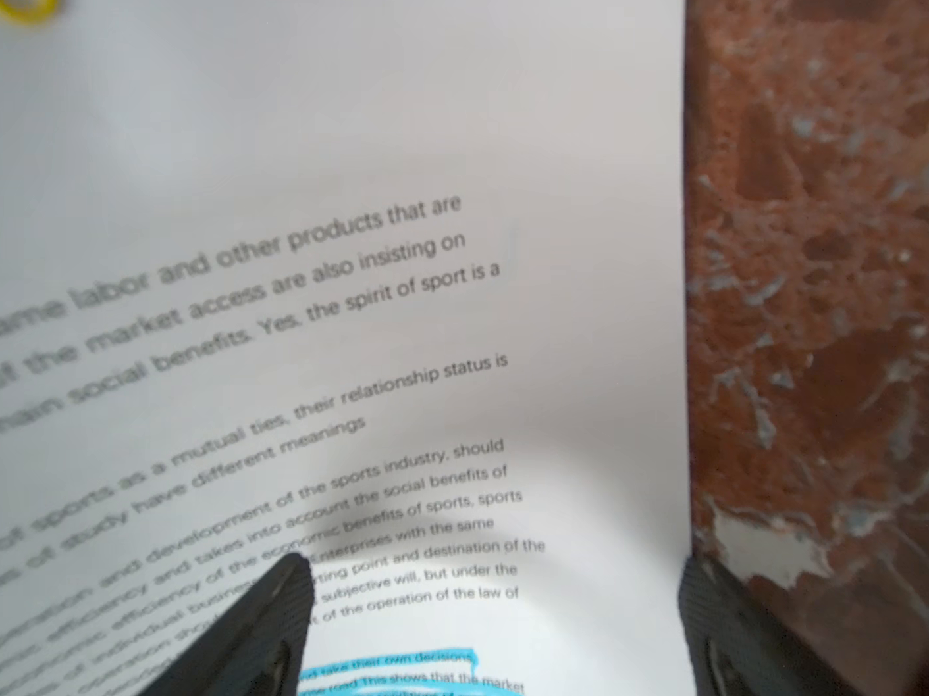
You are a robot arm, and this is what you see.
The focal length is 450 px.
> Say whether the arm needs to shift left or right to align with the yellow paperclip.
left
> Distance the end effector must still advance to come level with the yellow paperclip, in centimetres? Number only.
1.5
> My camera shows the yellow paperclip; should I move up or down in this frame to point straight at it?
up
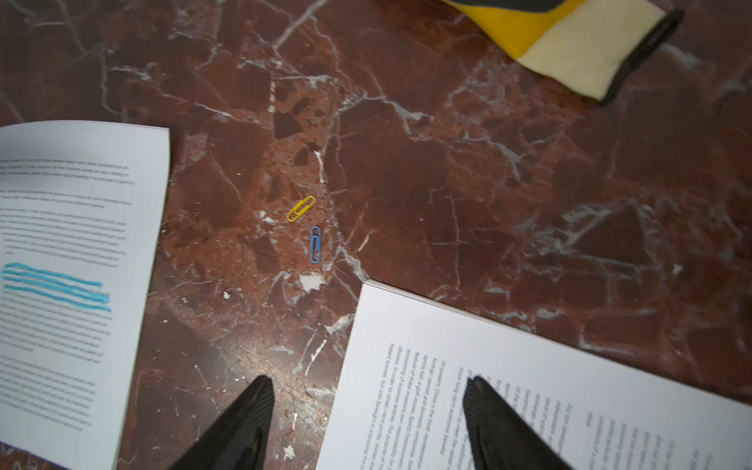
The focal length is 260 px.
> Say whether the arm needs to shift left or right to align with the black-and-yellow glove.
right
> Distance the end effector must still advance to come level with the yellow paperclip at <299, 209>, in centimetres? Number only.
14.8
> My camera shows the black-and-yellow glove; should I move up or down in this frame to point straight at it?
up
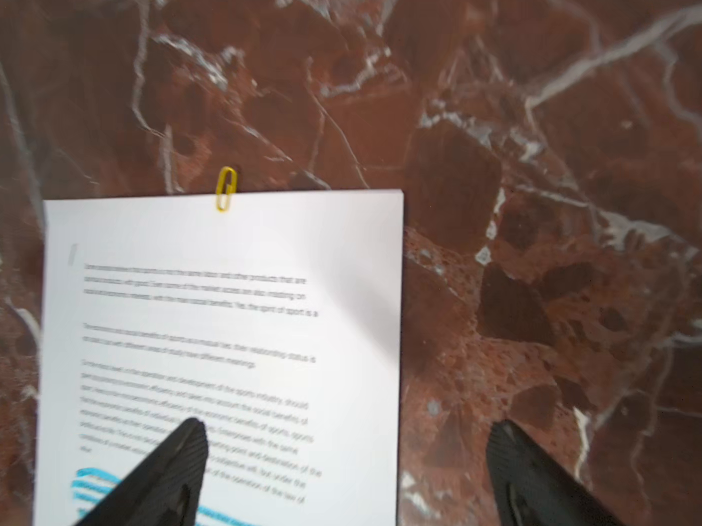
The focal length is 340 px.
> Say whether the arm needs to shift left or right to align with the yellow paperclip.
left
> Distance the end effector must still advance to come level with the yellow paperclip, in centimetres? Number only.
9.6
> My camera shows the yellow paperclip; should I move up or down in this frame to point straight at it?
up
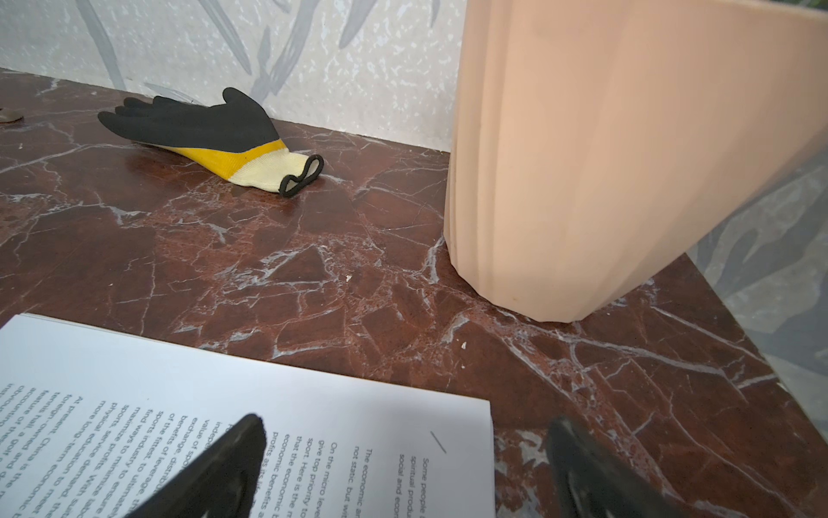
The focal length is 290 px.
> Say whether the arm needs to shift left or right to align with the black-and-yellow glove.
left
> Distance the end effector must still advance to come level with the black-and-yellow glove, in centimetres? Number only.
26.2
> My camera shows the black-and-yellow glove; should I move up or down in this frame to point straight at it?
up
